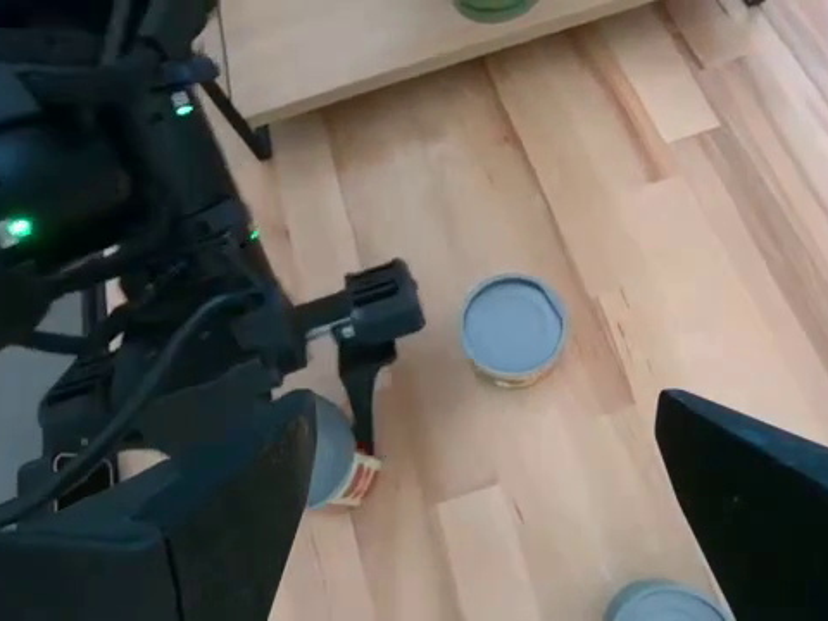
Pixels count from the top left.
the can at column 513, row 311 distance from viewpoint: 33.8 cm
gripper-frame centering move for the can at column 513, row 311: 3.2 cm right / 6.1 cm down
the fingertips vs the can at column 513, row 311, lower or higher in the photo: lower
